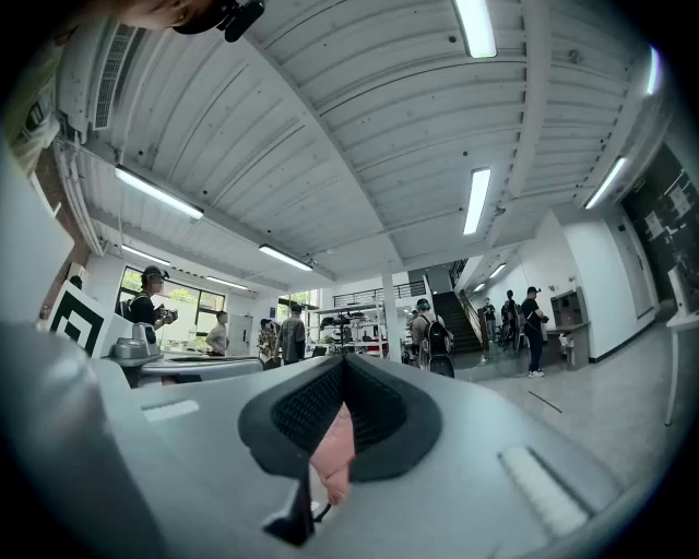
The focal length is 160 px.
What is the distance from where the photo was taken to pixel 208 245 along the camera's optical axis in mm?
2944

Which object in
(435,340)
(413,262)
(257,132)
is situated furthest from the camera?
(413,262)

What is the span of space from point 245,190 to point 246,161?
47.3 centimetres

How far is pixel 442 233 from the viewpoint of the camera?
2922mm

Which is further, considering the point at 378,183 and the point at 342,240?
the point at 342,240

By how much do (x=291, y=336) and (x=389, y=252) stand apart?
8.555 ft

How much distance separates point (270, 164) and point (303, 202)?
0.70 metres

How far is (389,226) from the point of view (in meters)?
2.73

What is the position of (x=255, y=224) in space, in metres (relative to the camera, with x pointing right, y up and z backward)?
(-1.544, 0.867, -2.508)

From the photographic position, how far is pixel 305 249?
132.25 inches

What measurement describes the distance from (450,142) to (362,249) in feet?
7.95

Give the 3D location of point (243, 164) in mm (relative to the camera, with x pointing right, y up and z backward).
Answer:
(-1189, 1278, -1498)

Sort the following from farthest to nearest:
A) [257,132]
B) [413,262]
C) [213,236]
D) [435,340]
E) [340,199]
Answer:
[413,262]
[213,236]
[340,199]
[435,340]
[257,132]

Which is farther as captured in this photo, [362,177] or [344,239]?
[344,239]

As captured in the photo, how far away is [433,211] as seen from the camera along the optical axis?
238.6 centimetres

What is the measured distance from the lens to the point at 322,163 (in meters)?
1.63

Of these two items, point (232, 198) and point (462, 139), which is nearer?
point (462, 139)

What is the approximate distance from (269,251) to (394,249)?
2288mm

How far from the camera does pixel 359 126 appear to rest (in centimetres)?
126.1

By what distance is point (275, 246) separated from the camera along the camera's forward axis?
10.212 feet

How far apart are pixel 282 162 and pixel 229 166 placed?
64.8 cm

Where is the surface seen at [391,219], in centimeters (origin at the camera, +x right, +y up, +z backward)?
(72.7, 92.2, -259.6)

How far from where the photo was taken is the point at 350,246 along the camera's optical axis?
3.32 metres
